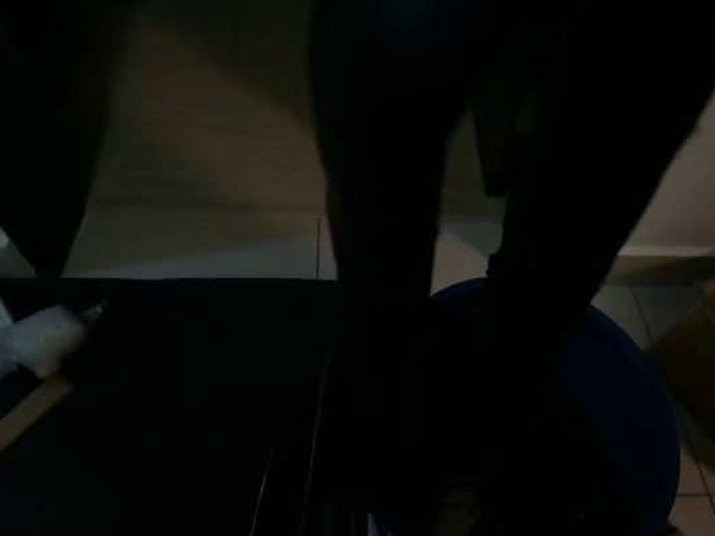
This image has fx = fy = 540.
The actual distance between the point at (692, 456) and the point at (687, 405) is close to 7.3 cm.
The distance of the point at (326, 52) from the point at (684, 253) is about 96.4 cm.
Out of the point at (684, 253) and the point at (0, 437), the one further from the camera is the point at (684, 253).
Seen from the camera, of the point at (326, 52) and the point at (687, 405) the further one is the point at (687, 405).
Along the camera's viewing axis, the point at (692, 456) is 79.4 cm out.
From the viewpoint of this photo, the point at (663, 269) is 87.2 cm away.
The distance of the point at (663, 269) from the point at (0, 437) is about 99.8 cm.
